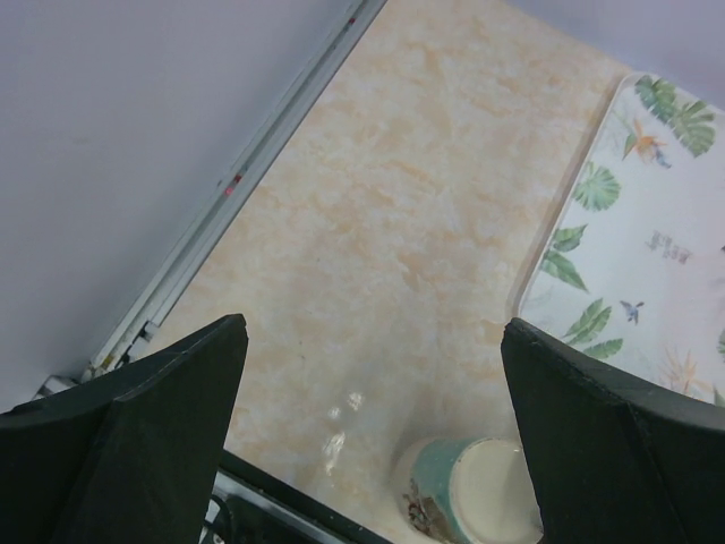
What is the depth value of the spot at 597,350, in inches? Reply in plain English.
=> Relative to the camera, the spot at 597,350 sits at a depth of 20.0 inches.
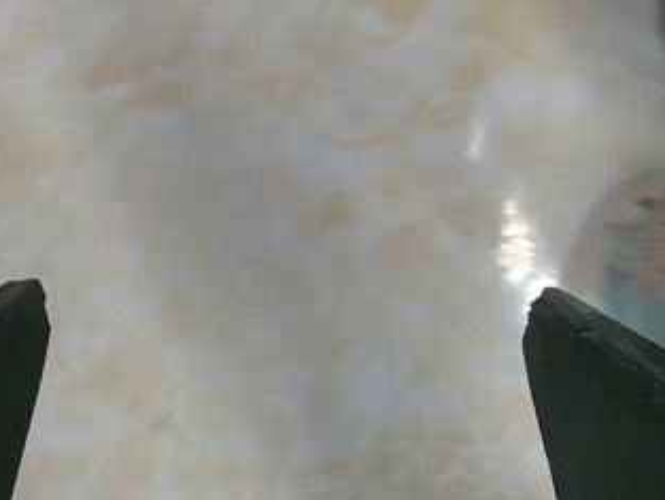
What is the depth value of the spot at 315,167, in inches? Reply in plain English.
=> Relative to the camera, the spot at 315,167 sits at a depth of 14.0 inches.
